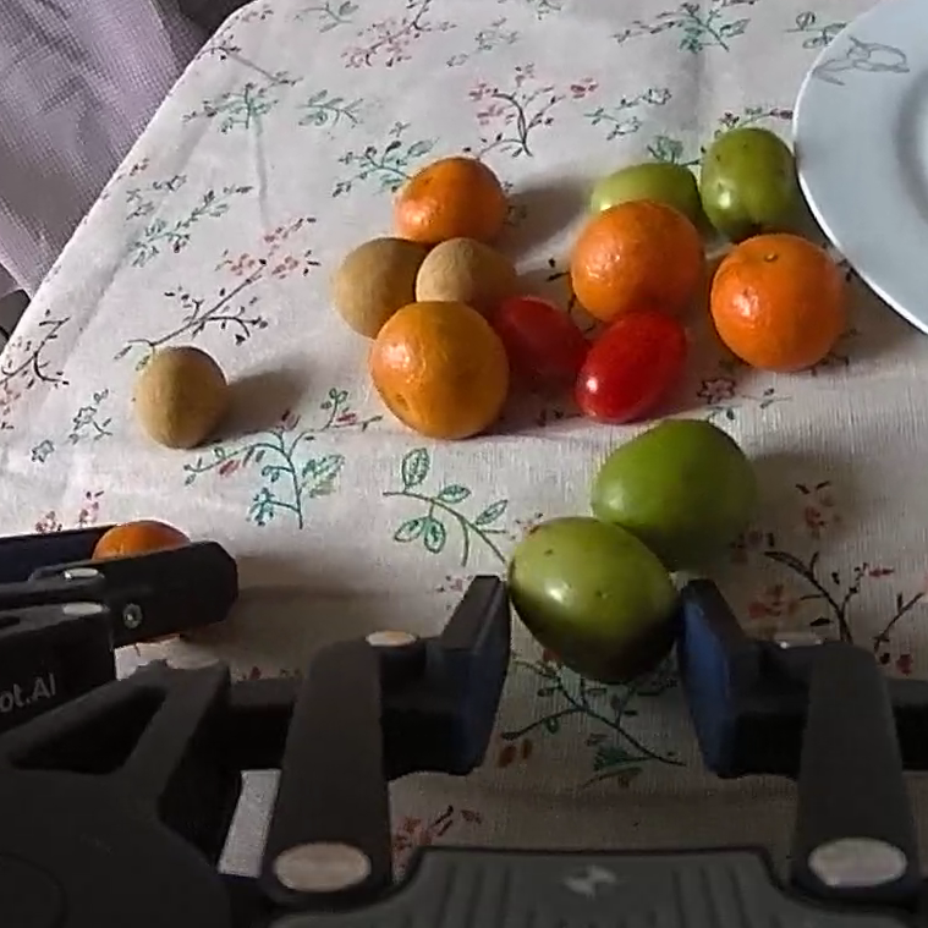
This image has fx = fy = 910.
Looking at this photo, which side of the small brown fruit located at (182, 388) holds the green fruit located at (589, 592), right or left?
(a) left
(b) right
b
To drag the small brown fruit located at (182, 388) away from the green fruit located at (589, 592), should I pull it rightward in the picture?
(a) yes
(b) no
b
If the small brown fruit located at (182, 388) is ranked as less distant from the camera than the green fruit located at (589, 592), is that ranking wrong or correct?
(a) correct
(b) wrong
b
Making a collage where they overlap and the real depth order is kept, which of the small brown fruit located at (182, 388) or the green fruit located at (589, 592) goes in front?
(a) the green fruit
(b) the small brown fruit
a
